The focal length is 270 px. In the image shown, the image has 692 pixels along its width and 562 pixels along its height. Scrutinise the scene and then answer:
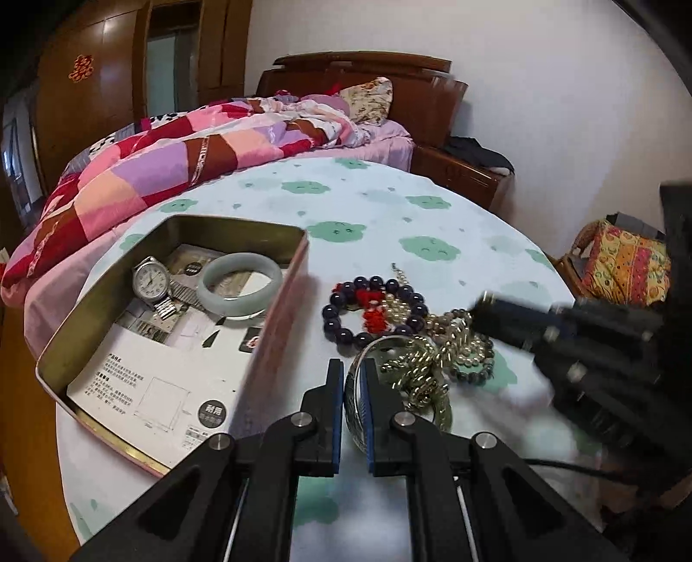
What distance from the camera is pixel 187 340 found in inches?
6.61

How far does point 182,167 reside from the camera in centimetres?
62.8

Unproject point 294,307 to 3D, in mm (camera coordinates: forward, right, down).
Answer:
(196, -40, 7)

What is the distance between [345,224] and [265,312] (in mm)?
158

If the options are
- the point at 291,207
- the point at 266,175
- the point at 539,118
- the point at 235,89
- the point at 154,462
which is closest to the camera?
the point at 154,462

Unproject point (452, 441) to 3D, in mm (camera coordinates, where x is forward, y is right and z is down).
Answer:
(71, 33, 45)

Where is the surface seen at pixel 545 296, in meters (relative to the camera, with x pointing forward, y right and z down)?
(0.244, 0.224, -0.002)

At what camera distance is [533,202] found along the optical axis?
1.31 metres

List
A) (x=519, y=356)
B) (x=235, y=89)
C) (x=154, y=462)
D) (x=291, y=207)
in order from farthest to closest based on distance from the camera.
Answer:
(x=235, y=89) → (x=291, y=207) → (x=519, y=356) → (x=154, y=462)

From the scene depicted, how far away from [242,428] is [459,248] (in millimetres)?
292

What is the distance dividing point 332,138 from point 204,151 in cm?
59.8

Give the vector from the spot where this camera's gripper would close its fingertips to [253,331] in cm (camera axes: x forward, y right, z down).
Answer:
(5.3, -6.9, -1.0)

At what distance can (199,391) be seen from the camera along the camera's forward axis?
0.467 feet

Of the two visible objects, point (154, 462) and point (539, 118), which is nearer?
point (154, 462)

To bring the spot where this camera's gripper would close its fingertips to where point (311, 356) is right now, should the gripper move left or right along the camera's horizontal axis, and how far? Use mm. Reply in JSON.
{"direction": "left", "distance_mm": 26}

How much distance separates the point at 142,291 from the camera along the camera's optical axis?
17.4 centimetres

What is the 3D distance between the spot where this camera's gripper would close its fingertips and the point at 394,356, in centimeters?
4.2

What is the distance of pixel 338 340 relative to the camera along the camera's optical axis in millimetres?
182

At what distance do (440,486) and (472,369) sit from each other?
5.93 inches

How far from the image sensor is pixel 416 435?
2.77 inches

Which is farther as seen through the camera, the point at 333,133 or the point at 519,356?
the point at 333,133

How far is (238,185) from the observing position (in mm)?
355

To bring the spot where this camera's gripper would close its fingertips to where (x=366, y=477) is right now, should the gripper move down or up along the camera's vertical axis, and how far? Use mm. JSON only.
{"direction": "down", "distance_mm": 65}

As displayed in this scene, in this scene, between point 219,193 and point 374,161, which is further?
point 374,161

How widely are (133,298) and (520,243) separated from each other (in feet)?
1.54

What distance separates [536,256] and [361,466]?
34.4cm

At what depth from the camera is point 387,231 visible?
0.30 meters
